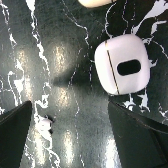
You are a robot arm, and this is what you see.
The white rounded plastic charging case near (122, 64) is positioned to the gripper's right.
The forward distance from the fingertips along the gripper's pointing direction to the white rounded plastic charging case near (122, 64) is 0.007 meters.
